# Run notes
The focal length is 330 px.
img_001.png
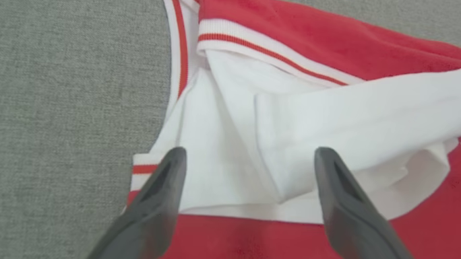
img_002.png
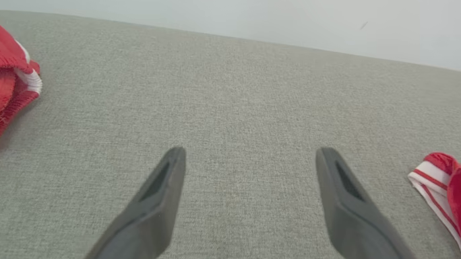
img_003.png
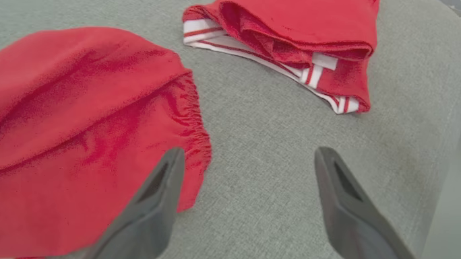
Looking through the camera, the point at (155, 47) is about 19.2 cm away.
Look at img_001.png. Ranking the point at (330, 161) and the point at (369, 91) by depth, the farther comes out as the point at (369, 91).
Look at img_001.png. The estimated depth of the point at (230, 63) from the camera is 14.7 cm.
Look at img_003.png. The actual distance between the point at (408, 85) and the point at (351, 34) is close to 10.2 cm.
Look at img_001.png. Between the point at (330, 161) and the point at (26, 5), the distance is 15.7 cm.
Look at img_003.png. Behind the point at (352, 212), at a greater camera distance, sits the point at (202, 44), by 21.0 cm.
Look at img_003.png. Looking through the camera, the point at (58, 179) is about 17.7 cm away.
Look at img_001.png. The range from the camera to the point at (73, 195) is 13.0 cm.
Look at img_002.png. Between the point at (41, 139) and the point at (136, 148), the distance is 6.5 cm.
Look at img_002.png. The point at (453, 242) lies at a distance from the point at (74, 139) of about 27.6 cm.
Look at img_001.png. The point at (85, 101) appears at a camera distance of 14.4 cm.
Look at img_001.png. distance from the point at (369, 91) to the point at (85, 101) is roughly 11.8 cm
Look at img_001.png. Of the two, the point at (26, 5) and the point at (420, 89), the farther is the point at (26, 5).
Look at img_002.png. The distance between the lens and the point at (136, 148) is 23.8 cm.
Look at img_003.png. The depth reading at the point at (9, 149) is 17.2 cm.
